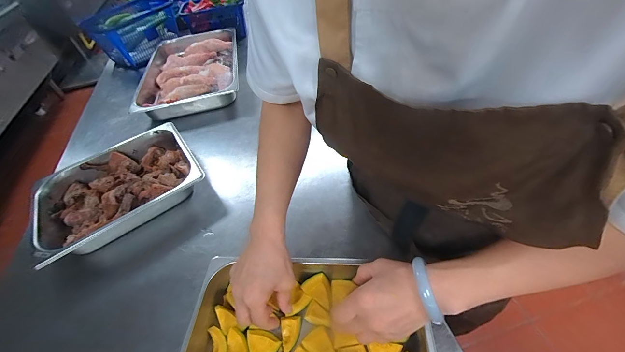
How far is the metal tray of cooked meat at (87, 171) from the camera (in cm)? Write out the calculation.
Opposite edges: (31, 242), (197, 159)
Actual size ≈ 41.6 cm
Size in pixels = √((197 - 31)² + (242 - 159)²) = 186 px
Focal length ≈ 270 px
Distance from the camera = focal length × actual size / size in pixels = 270 × 41.6 / 186 = 60.4 cm
